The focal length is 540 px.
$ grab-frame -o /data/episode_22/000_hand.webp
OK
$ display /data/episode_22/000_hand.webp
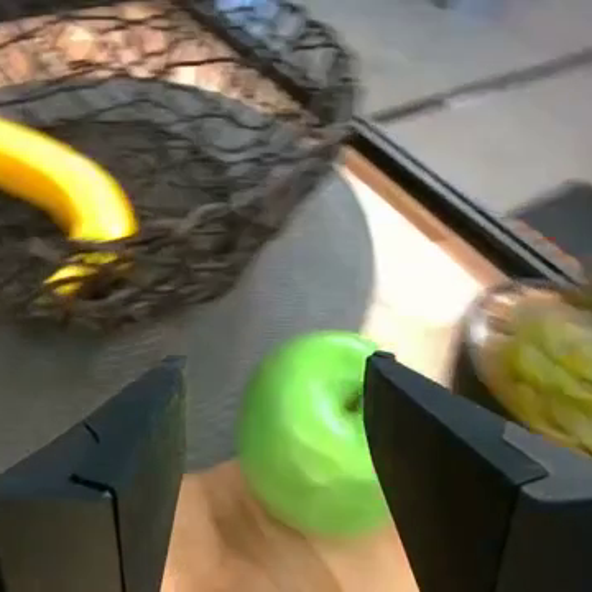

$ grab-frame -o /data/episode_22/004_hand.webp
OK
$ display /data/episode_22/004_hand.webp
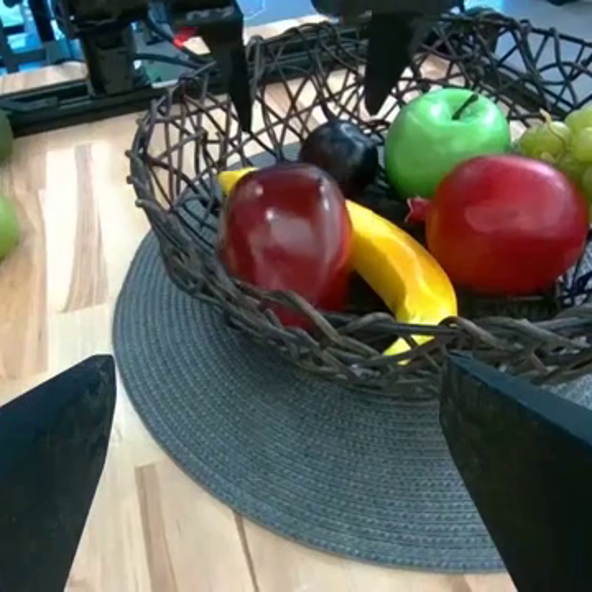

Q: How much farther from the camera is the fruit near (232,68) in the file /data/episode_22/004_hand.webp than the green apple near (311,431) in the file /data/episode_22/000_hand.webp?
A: 4.0 centimeters
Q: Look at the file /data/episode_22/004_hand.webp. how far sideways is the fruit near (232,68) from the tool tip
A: Left by 1.3 centimeters
